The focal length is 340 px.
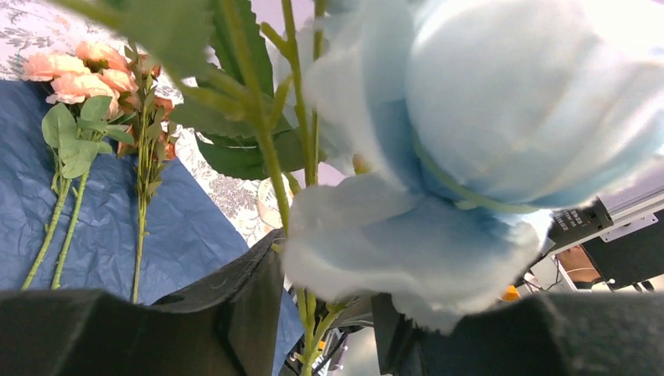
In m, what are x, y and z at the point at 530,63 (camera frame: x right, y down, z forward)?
(0.031, -0.020, 0.053)

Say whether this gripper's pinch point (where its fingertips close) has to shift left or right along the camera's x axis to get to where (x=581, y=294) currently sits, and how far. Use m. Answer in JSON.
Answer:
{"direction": "right", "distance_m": 0.027}

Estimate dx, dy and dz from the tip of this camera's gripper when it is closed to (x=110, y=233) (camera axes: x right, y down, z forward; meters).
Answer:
(-0.283, 0.034, 0.276)

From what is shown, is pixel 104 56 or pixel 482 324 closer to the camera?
pixel 482 324

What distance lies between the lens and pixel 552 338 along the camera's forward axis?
30 millimetres

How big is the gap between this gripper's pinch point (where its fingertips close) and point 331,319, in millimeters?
41

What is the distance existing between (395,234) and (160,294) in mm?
449

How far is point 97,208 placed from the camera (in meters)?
0.429

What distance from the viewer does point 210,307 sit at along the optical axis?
6.1 centimetres

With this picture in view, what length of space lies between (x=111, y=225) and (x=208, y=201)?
0.175m

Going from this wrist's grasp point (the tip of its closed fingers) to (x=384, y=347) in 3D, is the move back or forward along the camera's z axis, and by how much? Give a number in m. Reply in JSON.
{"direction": "back", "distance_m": 0.054}

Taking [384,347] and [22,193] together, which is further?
[22,193]

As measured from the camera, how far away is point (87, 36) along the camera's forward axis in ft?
1.904

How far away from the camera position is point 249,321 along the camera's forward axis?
0.075m

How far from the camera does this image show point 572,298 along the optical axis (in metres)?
0.033

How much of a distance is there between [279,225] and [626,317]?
2.321 ft

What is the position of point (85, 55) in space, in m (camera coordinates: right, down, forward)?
(-0.369, -0.203, 0.495)

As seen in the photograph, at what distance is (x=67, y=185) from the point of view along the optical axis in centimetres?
40.1

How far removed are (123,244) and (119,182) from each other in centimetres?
10.0

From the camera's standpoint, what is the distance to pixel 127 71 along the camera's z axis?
0.525m

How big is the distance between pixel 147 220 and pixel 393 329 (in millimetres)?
485

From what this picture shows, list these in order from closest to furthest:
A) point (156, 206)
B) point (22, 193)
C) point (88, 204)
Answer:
point (22, 193), point (88, 204), point (156, 206)

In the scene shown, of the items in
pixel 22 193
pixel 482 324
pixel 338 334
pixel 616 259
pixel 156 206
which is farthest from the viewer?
pixel 616 259

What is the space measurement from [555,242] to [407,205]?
0.226 m

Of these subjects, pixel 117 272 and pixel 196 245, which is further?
pixel 196 245

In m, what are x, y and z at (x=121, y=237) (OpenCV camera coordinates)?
(-0.275, 0.060, 0.434)

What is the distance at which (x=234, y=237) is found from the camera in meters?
0.592
